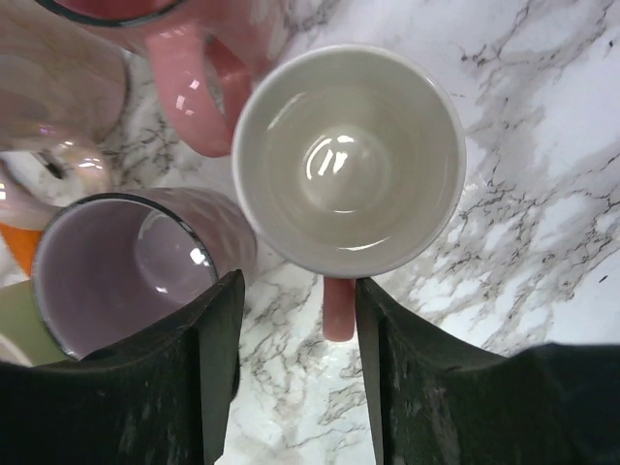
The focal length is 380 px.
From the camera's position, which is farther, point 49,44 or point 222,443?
point 49,44

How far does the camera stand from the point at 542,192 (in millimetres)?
229

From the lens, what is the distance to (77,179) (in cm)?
24.9

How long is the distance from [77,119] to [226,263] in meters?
0.119

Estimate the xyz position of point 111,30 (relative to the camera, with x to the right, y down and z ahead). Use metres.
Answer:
(-0.063, -0.064, 0.118)

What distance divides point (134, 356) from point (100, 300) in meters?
0.151

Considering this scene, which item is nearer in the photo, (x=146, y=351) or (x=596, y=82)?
(x=146, y=351)

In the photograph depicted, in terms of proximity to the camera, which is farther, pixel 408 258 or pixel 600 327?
pixel 600 327

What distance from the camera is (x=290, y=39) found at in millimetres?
223

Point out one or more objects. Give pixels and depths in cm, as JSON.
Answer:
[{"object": "glossy purple mug", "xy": [116, 266], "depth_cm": 22.6}, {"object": "marble counter", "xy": [528, 185], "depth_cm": 22.9}]

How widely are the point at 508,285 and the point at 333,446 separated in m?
0.167

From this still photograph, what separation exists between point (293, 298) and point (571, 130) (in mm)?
199

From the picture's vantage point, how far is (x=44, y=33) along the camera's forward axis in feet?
0.544

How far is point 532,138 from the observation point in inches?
8.81

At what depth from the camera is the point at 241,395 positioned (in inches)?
10.70

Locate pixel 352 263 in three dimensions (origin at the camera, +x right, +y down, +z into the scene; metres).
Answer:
(0.015, 0.011, 0.148)

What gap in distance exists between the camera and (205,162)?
0.792 ft

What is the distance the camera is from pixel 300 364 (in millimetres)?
264
